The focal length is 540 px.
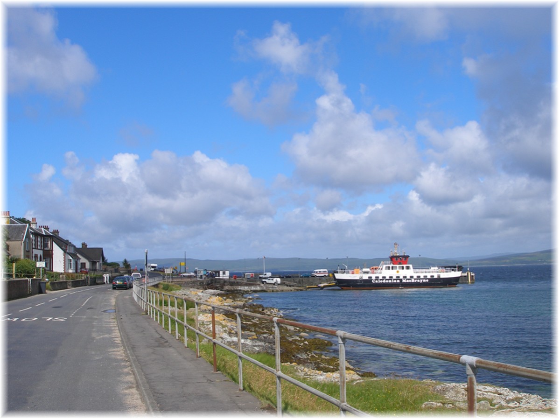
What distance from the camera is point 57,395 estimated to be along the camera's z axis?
866 cm

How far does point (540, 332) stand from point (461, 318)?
8575 mm

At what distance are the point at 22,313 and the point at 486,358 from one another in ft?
67.9

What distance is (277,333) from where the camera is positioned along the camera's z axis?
7133mm

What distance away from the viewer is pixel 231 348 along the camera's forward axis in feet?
30.3

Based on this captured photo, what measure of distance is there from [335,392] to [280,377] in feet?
10.2

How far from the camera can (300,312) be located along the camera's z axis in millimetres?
49594

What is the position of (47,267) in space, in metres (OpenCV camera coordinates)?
(-34.08, 8.37, 78.44)

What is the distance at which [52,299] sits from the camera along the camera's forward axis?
35.6 metres

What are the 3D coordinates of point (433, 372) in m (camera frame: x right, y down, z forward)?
(4.94, 5.22, 17.25)

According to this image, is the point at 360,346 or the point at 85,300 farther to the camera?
the point at 85,300

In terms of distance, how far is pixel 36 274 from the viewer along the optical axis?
53.2 meters

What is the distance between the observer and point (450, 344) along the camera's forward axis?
90.6 ft

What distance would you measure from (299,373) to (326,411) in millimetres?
7931

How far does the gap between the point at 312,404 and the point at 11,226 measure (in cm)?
6833

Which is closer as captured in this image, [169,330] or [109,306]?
[169,330]

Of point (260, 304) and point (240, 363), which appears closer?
point (240, 363)

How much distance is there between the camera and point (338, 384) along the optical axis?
32.8ft

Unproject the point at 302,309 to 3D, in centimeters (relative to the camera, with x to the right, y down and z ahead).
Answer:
(228, 998, 5388)

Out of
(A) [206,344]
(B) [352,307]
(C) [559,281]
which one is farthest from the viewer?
(B) [352,307]

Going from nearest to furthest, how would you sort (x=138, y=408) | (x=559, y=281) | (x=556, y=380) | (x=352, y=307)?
(x=556, y=380) < (x=138, y=408) < (x=559, y=281) < (x=352, y=307)

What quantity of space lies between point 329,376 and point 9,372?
7.13 metres

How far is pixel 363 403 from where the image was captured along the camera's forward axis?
9203 millimetres
